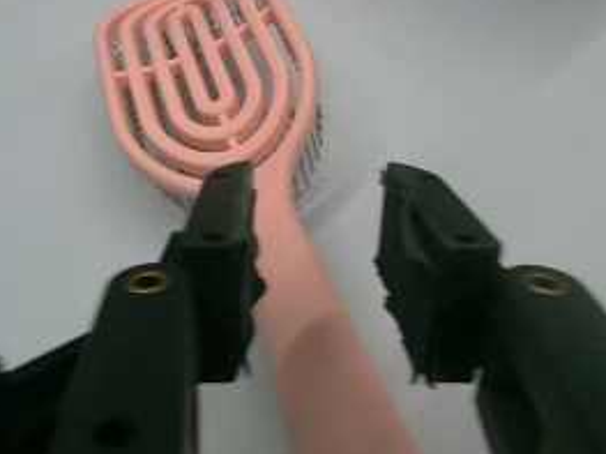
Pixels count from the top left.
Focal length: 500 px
- the spot at pixel (130,21) depth value (cm): 20.3
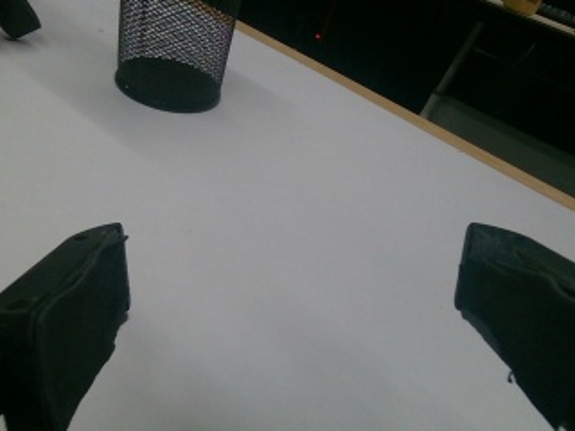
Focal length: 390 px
- the spot at pixel (369,385) depth value (cm): 16.9
